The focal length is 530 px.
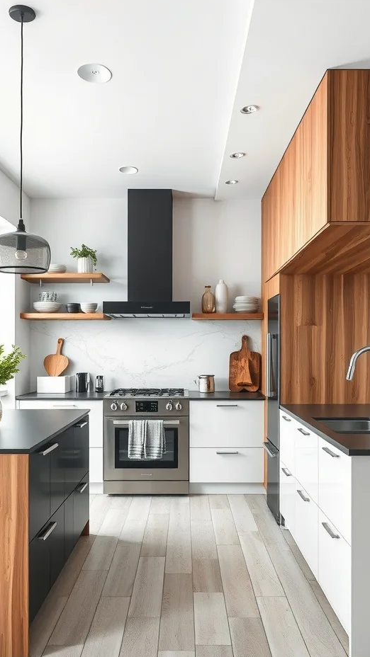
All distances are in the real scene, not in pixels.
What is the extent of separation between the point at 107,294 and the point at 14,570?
321 cm

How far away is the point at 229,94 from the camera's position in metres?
2.96

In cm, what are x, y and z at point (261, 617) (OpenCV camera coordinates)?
(35, 132, 239)

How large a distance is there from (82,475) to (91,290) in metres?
2.16

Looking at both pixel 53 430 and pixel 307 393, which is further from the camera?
pixel 307 393

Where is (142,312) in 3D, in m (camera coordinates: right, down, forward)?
(-0.36, -0.14, 4.51)

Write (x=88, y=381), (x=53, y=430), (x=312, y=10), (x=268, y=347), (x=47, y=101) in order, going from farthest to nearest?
(x=88, y=381) → (x=268, y=347) → (x=47, y=101) → (x=53, y=430) → (x=312, y=10)

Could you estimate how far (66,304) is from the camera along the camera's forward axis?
501cm

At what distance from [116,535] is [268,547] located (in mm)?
1001

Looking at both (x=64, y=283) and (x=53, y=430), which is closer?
(x=53, y=430)

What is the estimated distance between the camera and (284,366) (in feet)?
11.8

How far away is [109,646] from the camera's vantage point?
2.17 meters

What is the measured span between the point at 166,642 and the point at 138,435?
2.19 m

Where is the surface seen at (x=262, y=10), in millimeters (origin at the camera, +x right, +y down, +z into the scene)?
(289, -1184, 1958)

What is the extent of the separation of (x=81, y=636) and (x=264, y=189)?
3566 mm

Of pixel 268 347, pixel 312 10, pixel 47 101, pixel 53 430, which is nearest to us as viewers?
pixel 312 10

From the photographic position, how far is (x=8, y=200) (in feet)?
14.4

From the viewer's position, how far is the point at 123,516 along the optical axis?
12.7ft

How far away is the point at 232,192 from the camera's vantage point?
4.64 metres

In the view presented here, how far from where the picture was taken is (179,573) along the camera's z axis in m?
2.89

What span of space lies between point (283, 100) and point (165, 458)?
9.46 feet

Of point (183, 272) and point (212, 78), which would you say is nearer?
point (212, 78)

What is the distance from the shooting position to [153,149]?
12.5 feet
